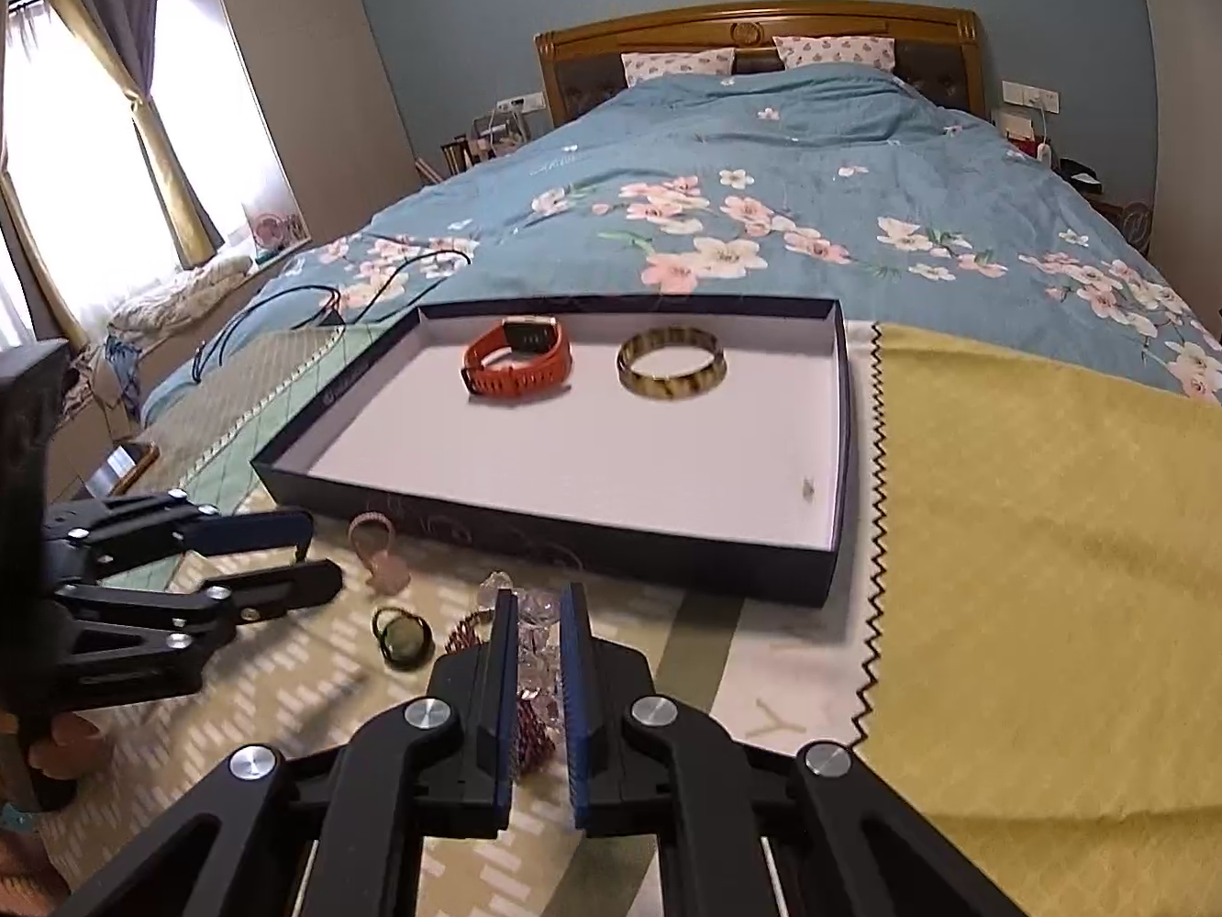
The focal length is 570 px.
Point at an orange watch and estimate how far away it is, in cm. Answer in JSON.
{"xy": [523, 335], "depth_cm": 36.1}
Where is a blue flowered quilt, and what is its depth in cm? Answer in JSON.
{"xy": [824, 177], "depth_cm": 82.5}
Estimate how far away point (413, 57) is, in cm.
229.3
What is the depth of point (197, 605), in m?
0.156
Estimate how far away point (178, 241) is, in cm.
208.6
